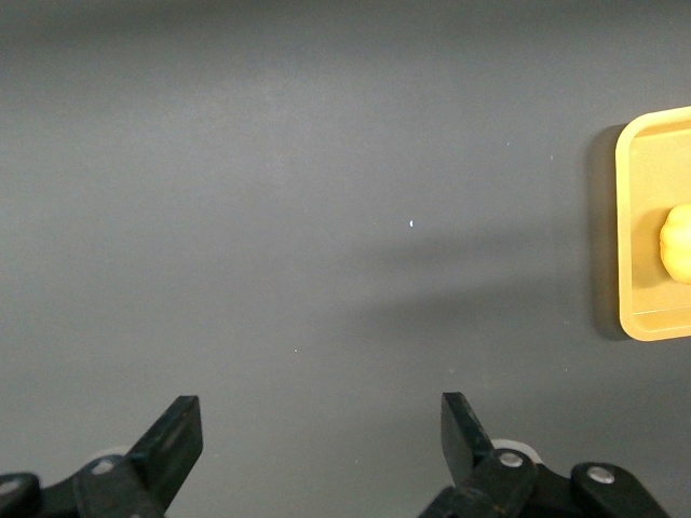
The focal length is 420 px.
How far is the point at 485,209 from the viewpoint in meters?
0.50

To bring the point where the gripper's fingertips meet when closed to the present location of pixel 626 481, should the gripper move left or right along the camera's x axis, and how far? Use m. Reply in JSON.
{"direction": "right", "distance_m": 0.074}

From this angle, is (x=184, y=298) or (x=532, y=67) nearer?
(x=532, y=67)

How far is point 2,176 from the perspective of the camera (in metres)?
0.50

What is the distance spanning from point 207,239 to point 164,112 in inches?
6.09

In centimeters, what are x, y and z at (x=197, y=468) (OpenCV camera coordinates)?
(-21.4, 29.0, 58.6)

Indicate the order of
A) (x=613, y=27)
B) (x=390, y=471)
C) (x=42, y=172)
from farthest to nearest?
(x=390, y=471), (x=42, y=172), (x=613, y=27)

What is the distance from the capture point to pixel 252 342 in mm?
544

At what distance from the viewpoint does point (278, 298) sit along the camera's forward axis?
1.740 ft

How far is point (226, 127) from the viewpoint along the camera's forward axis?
1.599 feet

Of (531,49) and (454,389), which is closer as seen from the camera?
(531,49)

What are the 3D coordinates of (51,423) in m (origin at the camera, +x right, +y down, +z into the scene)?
(-0.413, 0.222, 0.575)

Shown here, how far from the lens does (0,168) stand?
50.2 cm

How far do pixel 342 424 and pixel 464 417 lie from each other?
18.50 inches

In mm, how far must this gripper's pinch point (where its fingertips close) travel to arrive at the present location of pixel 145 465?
68

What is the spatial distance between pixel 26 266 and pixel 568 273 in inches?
26.81

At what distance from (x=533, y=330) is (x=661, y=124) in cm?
27.1

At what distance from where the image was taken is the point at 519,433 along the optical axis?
56.1cm

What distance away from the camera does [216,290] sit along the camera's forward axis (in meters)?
0.53

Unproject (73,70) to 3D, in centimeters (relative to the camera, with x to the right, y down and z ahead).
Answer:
(-31.6, -22.2, 47.7)

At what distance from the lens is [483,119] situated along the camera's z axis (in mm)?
476

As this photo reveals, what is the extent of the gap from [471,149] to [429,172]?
5.4 centimetres

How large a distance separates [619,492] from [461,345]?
1.499 ft

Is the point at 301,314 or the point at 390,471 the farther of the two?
the point at 390,471

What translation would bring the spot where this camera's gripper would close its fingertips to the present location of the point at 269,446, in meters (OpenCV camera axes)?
(-0.100, 0.190, 0.411)

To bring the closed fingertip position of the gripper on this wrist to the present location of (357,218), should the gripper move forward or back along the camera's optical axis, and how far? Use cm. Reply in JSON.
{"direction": "forward", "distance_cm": 34.2}

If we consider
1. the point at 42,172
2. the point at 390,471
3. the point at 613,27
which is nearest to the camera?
the point at 613,27
